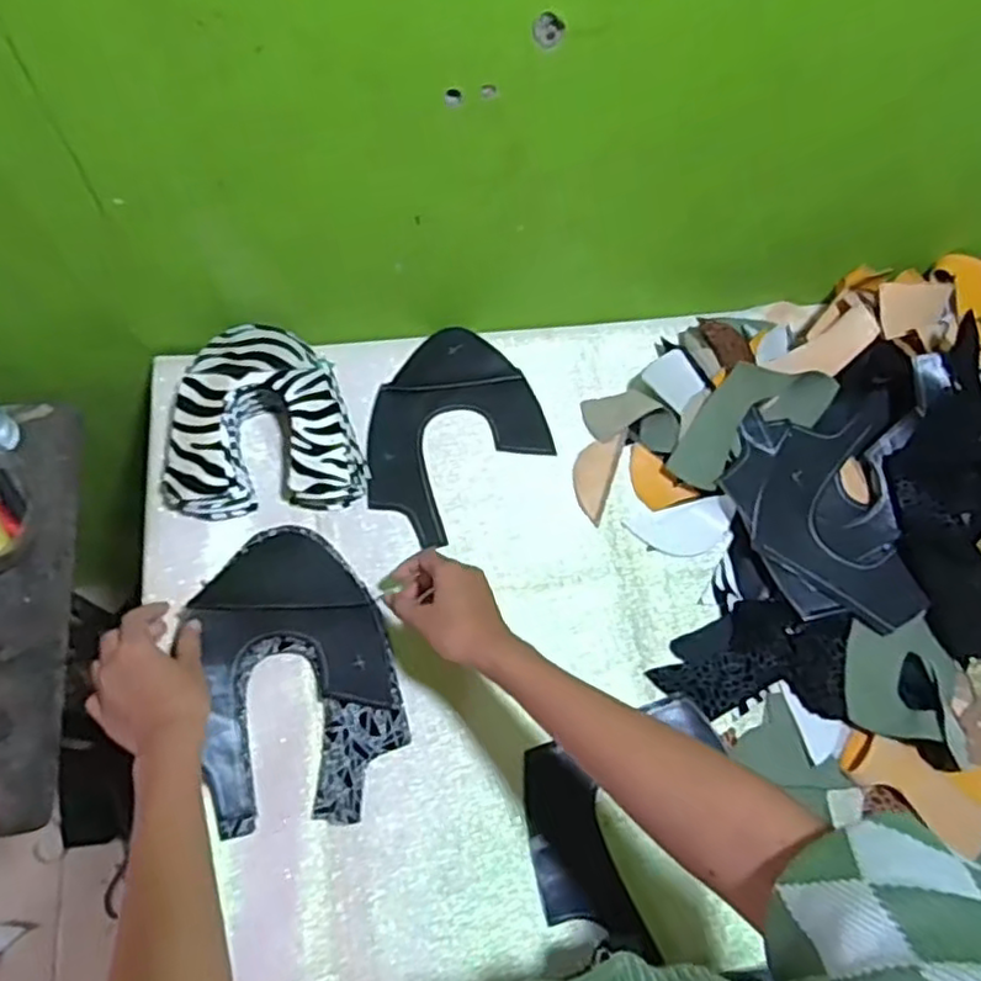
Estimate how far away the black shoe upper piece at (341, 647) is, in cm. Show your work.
Endpoints: (293, 525), (329, 824)
Physical size ≈ 25.1 cm
Size in pixels = √((329 − 293)² + (824 − 525)²) = 301 px
Focal length ≈ 780 px
Distance from the camera = focal length × physical size ÷ size in pixels = 780 × 25.1 ÷ 301 = 65.0 cm
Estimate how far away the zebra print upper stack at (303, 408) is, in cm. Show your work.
Endpoints: (163, 465), (366, 465)
Physical size ≈ 19.0 cm
Size in pixels = 366 − 163 = 203 px
Distance from the camera = focal length × physical size ÷ size in pixels = 780 × 19.0 ÷ 203 = 73.0 cm
